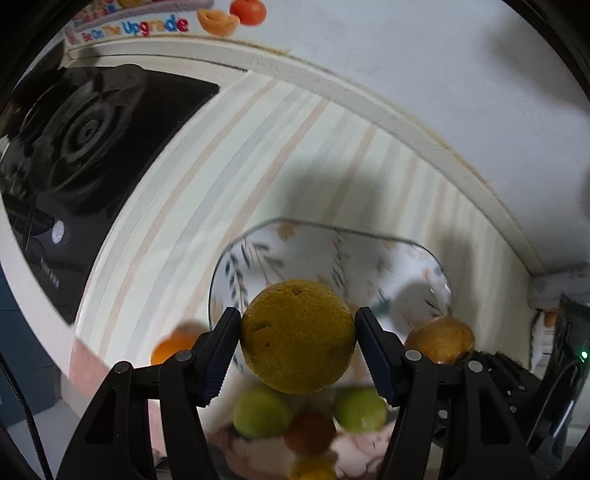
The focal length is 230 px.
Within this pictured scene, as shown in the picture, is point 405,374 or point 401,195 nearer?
point 405,374

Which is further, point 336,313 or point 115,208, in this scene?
point 115,208

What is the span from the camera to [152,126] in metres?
0.234

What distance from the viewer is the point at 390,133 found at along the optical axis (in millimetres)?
292

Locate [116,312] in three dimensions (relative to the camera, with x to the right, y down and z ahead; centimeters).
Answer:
(-21.0, 7.2, 19.5)

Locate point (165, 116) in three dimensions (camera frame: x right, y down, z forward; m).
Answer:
(-0.187, -0.190, 0.240)

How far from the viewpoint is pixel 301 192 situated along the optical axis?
0.835 ft

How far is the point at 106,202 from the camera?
8.20 inches

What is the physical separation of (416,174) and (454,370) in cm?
30.6

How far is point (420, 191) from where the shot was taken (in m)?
0.288

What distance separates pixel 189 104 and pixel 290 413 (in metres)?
0.400

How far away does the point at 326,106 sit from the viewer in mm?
284

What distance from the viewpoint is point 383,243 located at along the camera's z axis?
236 mm

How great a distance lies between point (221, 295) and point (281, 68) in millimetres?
323

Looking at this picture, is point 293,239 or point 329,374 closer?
point 329,374

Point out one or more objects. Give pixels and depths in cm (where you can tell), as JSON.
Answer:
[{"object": "rough yellow-orange citrus fruit", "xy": [295, 354], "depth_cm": 9.1}, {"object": "clear glass dish", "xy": [368, 254]}, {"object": "white wall", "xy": [405, 66]}, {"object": "black gas stove", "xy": [92, 140]}, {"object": "striped cloth", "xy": [207, 177], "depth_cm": 23.9}]

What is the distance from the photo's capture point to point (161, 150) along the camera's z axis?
0.765 feet

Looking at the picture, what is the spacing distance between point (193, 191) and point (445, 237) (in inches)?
13.63
